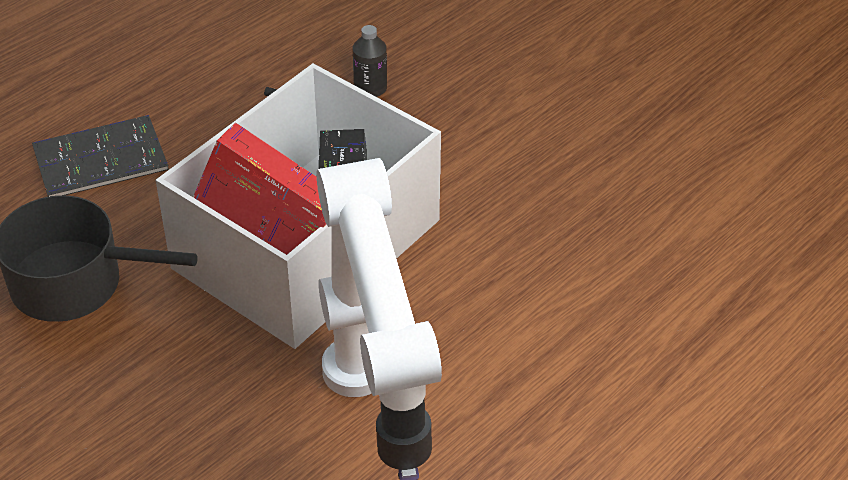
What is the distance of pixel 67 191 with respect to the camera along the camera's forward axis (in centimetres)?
274.7

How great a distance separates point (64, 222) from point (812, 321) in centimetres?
134.1

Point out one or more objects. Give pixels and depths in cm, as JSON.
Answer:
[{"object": "box", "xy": [260, 190], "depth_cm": 240.0}, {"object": "bottle", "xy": [370, 62], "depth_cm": 288.8}]

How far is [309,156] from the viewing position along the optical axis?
280.4cm

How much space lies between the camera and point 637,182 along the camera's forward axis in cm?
278.5

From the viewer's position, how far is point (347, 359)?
7.824ft

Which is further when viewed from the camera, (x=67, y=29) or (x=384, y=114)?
(x=67, y=29)

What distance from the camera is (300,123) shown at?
2.73 m

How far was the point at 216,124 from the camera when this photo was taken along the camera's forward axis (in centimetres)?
289.3

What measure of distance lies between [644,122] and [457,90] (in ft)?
1.26

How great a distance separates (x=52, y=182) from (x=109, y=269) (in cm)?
31.7

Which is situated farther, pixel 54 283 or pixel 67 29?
pixel 67 29

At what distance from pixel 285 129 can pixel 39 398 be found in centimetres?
66.4

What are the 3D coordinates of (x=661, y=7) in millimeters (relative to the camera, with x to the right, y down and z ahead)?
(517, -506, 3169)

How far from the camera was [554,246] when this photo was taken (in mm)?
2666

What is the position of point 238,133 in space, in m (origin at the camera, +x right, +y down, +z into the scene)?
(-0.307, -0.176, 2.408)

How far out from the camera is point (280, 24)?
10.229 ft

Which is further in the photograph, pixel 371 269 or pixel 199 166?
pixel 199 166
